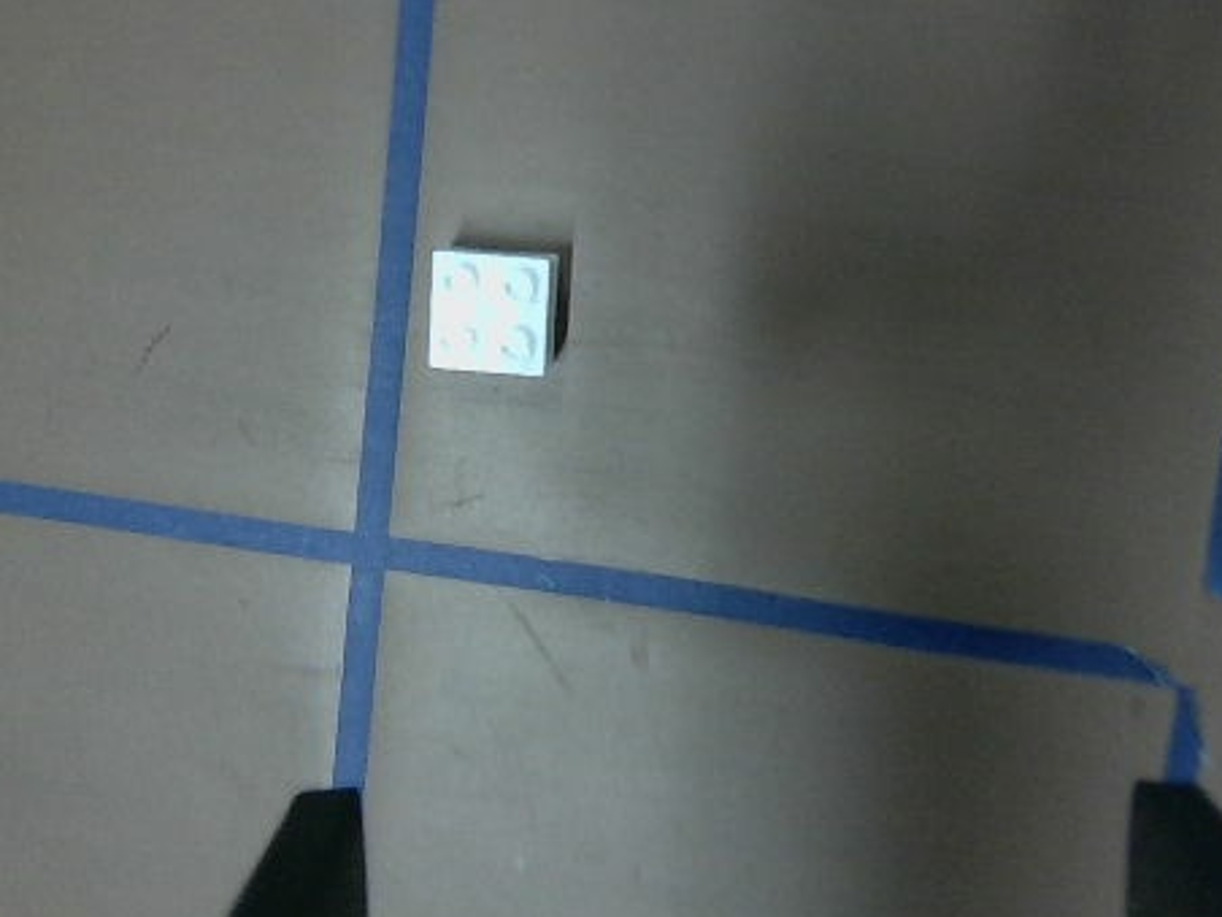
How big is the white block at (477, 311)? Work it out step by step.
Real size ≈ 3.4 cm
Endpoints: (429, 308), (553, 316)
Size in pixels = sqrt((553 - 429)^2 + (316 - 308)^2) = 124 px
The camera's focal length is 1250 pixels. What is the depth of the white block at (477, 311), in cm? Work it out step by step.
Depth = focal length * real size / size in pixels = 1250 * 3.4 / 124 = 34.3 cm
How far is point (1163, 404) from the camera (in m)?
0.346
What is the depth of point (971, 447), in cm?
35.2
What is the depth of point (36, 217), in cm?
36.3
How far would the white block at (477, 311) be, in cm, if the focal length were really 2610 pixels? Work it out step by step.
Depth = focal length * real size / size in pixels = 2610 * 3.4 / 124 = 71.6 cm
